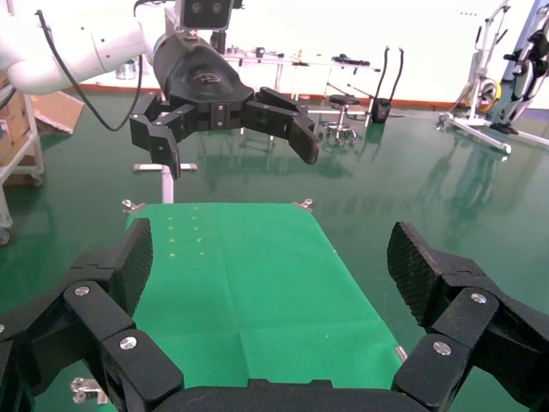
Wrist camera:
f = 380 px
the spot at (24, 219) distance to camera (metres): 1.64
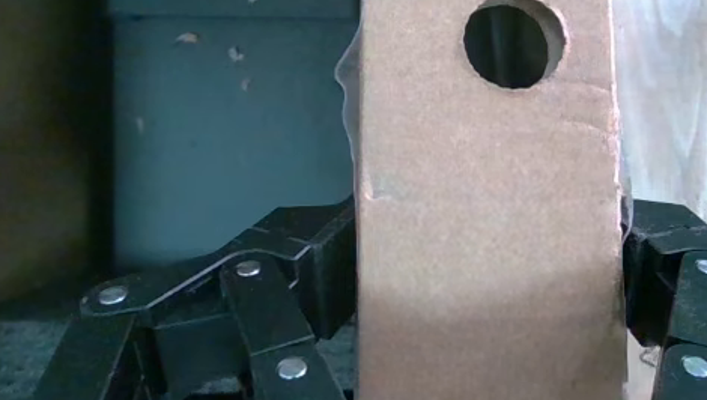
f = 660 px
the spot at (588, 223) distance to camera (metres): 0.12
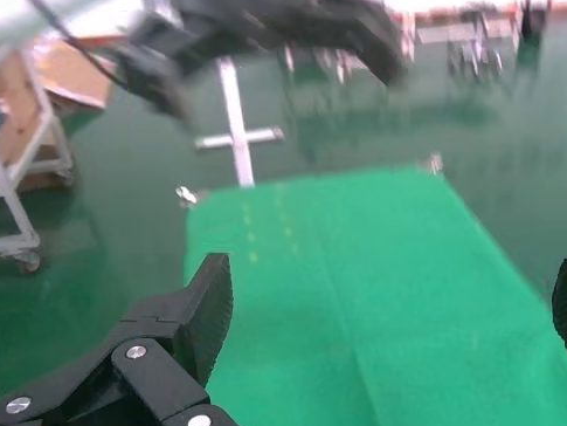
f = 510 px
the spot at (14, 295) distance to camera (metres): 1.62
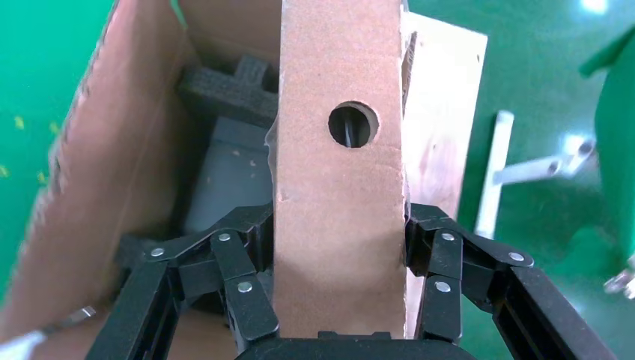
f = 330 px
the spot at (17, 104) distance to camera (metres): 0.51
